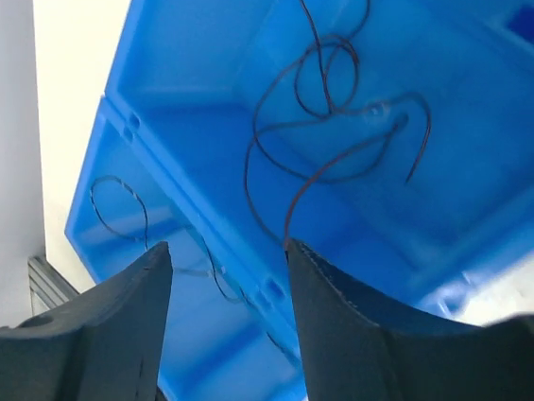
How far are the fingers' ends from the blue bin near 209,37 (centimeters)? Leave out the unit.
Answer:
16.5
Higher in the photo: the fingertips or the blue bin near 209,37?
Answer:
the blue bin near 209,37
